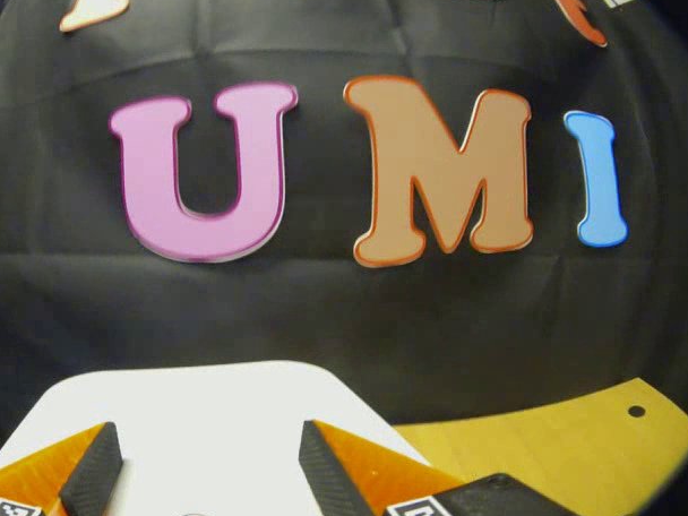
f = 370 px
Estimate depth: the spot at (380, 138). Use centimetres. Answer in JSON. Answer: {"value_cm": 46.4}
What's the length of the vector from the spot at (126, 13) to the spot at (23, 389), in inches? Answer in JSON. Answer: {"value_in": 35.8}
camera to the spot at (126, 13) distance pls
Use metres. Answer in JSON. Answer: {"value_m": 0.429}
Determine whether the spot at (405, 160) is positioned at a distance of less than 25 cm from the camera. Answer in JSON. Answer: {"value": false}
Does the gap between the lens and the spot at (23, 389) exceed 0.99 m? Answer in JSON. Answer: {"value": false}
